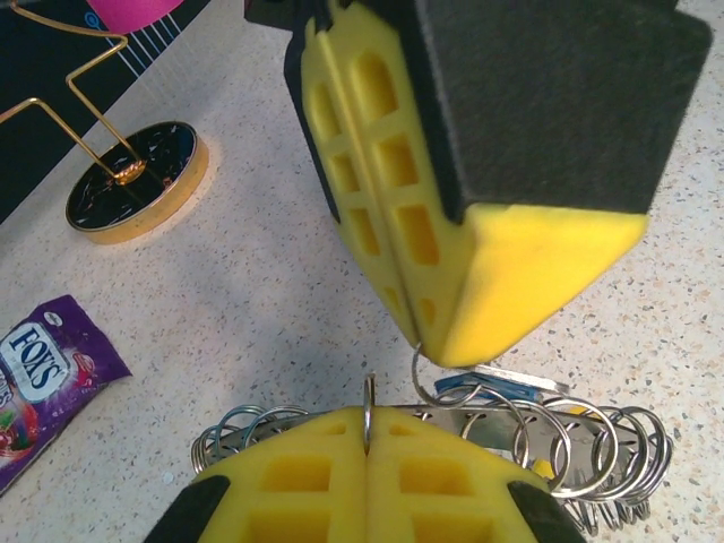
**Question:** whether point (675,524) is farther from the viewer than point (316,216)
Write 1 for yes and 0 for no.
**Answer:** 0

**Question:** Determine the distance from point (675,524) to point (316,216).
**Answer:** 280 millimetres

**Question:** Camera-to-point (155,144) range?
**Answer:** 462 millimetres

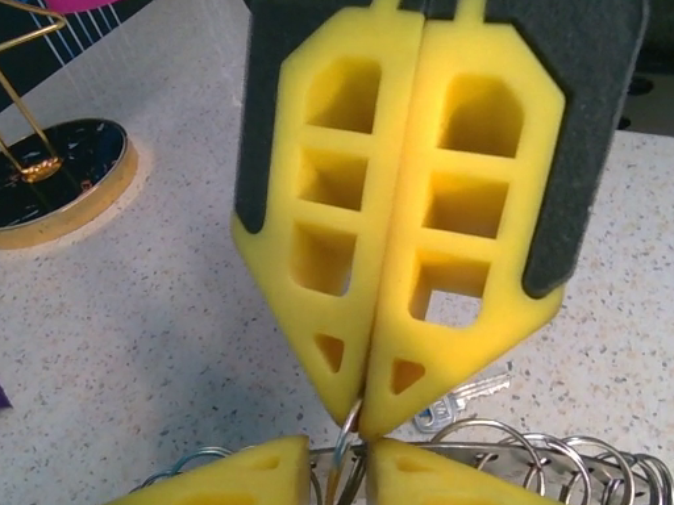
**Question:** whether point (129,445) is farther from the viewer than point (386,311)
Write 1 for yes and 0 for no.
**Answer:** 1

**Question:** Determine the distance from point (442,262) to point (386,311).
**Answer:** 11 millimetres

**Question:** Camera-to-point (414,57) range?
**Answer:** 70 millimetres

